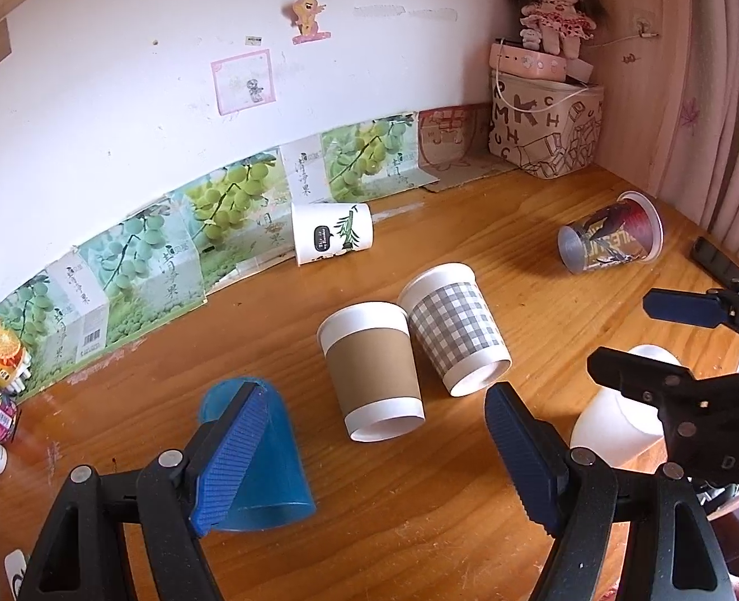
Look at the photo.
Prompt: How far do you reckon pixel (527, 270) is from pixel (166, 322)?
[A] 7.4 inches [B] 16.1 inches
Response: B

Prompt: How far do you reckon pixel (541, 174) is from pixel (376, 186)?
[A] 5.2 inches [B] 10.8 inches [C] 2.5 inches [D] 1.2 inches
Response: B

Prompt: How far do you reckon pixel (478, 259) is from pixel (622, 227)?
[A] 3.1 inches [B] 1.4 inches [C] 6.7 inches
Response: C

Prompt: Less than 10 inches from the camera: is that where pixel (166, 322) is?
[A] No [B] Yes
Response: A

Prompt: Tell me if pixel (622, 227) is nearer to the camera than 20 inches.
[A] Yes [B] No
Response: A

